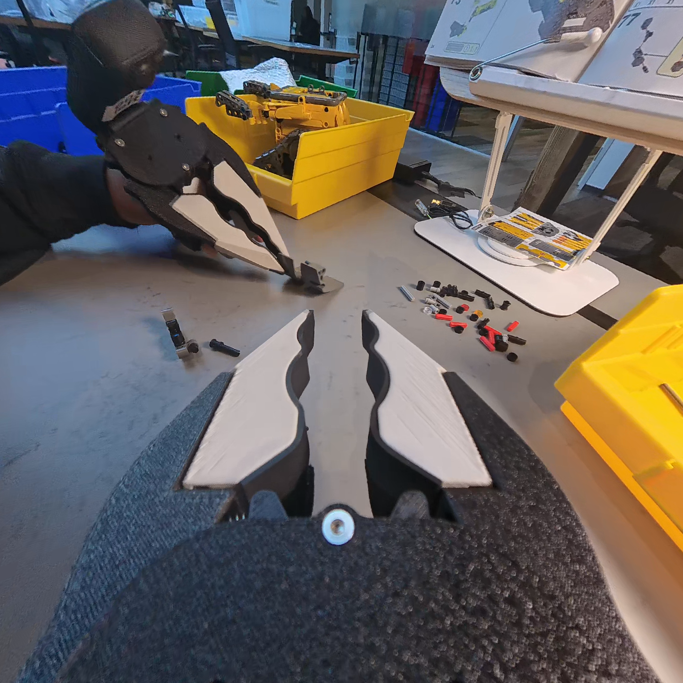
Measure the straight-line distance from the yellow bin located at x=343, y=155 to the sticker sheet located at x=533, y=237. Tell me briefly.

That's roughly 288 millimetres.

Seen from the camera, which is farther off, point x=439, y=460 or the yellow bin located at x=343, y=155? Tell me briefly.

The yellow bin located at x=343, y=155.

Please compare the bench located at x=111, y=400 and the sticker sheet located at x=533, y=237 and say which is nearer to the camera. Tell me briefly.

The bench, I think.

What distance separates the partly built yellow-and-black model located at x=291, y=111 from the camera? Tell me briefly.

Its depth is about 380 millimetres.

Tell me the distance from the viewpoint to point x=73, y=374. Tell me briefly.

I'd estimate 202 millimetres.

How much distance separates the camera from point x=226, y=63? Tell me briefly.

Estimated at 2772 millimetres.

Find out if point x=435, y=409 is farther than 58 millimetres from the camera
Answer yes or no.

Yes

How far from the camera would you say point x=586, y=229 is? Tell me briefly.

2241 millimetres.

